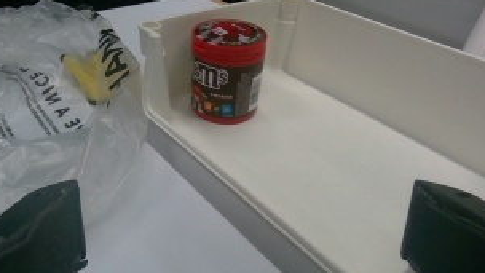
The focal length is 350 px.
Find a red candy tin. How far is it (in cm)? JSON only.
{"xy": [228, 40], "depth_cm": 27.5}
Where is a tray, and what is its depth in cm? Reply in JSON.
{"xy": [388, 112], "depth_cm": 32.7}
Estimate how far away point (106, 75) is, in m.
0.328
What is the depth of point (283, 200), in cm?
25.3
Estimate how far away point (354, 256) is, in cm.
21.7
